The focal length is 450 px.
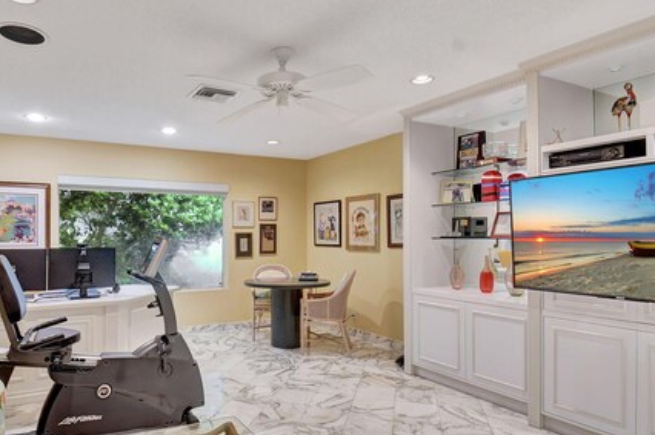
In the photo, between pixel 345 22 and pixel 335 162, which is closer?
pixel 345 22

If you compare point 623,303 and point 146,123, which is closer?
point 623,303

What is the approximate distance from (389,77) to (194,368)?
2.55 m

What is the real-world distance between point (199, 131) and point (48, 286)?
223 cm

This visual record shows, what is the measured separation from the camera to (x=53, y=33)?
7.94 ft

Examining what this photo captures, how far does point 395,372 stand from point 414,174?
6.15ft

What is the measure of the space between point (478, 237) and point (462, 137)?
106cm

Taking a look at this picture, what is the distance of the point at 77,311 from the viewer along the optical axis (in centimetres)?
331

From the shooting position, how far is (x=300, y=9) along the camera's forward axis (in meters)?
2.37

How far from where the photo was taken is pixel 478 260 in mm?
4375

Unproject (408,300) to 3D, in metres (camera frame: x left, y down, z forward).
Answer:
(-0.73, 0.79, 4.29)

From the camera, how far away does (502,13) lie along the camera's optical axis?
8.34 ft

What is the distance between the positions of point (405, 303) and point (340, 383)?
0.97 metres

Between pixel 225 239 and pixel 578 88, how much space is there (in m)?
4.27

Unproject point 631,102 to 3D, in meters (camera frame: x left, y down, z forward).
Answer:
(-1.84, -0.70, 3.11)

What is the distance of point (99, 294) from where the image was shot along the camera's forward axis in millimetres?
3674

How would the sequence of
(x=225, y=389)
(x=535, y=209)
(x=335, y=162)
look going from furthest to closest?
(x=335, y=162), (x=225, y=389), (x=535, y=209)

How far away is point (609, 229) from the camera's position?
2.70 meters

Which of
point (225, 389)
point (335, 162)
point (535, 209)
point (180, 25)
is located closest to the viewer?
point (180, 25)

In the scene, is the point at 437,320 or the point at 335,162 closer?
the point at 437,320

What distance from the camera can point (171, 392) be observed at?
295 centimetres

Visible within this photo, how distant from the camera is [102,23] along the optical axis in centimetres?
236

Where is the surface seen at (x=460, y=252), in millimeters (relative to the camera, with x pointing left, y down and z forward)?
(-1257, 359, 4548)
